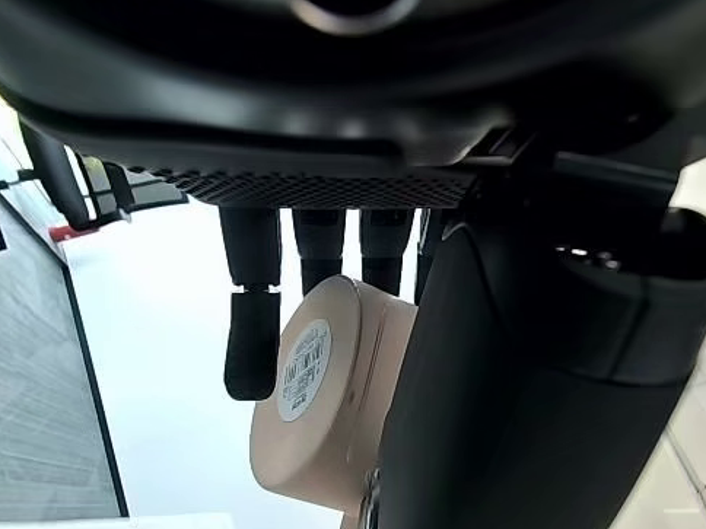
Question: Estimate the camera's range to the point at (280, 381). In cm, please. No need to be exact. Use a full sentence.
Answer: The z-distance from the camera to the point at (280, 381) is 14 centimeters.

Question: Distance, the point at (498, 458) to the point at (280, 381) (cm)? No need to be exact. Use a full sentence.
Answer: The point at (498, 458) and the point at (280, 381) sit about 9 centimeters from each other.

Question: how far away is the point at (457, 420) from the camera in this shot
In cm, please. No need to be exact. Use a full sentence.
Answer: The distance between the lens and the point at (457, 420) is 6 centimeters.

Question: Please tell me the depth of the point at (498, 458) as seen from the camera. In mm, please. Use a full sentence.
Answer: The point at (498, 458) appears at a camera distance of 59 millimeters.

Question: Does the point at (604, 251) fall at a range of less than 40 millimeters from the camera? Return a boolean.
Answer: false

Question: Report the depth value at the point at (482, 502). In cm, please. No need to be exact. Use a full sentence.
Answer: Looking through the camera, the point at (482, 502) is about 6 centimeters away.

